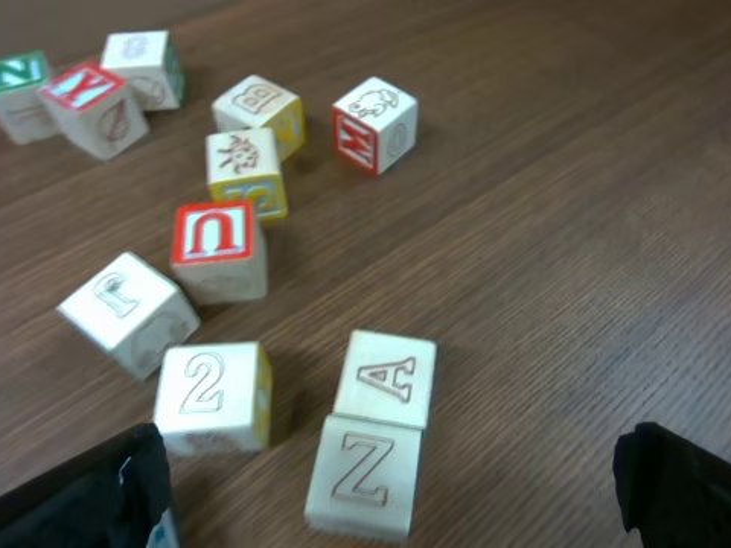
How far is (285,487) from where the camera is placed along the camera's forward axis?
0.172m

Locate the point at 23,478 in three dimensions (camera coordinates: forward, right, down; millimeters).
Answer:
(176, -117, 70)

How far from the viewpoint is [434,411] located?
7.29 inches

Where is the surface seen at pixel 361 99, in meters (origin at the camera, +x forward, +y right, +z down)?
(0.241, -0.002, -0.085)

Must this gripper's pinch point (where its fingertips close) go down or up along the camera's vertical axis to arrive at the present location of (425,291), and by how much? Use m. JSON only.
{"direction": "up", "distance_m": 0.026}

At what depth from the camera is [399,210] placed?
0.791 ft

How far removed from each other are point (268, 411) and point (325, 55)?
0.757ft

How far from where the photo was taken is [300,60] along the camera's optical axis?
31.1cm

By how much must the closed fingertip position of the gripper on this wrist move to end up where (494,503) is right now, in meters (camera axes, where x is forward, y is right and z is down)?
(0.072, 0.038, 0.045)

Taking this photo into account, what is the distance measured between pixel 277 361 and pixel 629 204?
0.187 m

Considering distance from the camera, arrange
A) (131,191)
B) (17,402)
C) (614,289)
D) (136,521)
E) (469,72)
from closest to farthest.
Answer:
(136,521) < (17,402) < (614,289) < (131,191) < (469,72)

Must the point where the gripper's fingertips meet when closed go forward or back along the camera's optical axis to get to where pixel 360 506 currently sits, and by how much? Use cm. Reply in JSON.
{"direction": "forward", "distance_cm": 4.5}

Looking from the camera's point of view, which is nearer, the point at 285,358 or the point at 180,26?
the point at 285,358

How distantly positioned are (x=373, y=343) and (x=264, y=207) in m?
0.097

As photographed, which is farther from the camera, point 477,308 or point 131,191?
point 131,191

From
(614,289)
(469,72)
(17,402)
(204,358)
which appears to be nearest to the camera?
(204,358)

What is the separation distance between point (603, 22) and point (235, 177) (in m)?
0.288

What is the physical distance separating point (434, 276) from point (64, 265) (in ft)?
0.536

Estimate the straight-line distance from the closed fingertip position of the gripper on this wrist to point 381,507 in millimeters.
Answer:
56

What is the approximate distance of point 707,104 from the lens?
0.285m

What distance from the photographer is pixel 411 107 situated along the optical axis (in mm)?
239

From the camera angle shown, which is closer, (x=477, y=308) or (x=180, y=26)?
(x=477, y=308)

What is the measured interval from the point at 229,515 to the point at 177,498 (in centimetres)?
1.9

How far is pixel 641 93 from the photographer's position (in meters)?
0.290

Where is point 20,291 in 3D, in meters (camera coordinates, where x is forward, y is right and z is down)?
(0.219, -0.146, 0.007)

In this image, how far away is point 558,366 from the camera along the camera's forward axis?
0.636 ft

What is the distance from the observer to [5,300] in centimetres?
21.7
